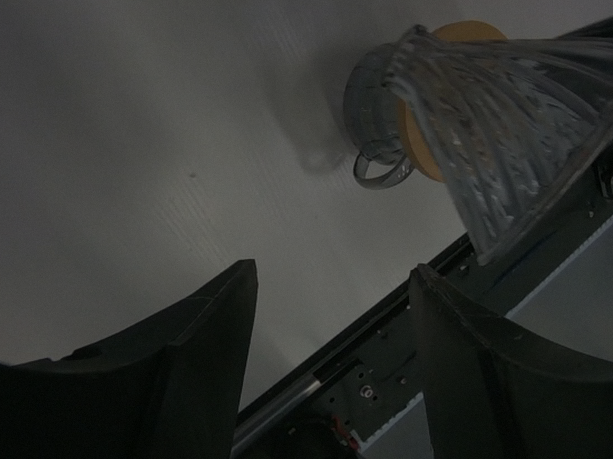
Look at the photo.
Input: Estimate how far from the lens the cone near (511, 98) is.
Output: 14.7 centimeters
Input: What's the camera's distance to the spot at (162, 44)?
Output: 31.8 centimeters
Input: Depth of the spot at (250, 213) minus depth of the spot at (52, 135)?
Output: 7.7 centimeters
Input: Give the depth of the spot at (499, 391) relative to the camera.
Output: 6.7 centimeters
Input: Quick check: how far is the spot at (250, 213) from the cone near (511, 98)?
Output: 26.5 centimeters
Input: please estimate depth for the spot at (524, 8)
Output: 45.3 centimeters
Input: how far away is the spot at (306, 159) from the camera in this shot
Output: 39.0 centimeters
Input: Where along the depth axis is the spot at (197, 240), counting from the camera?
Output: 36.7 centimeters
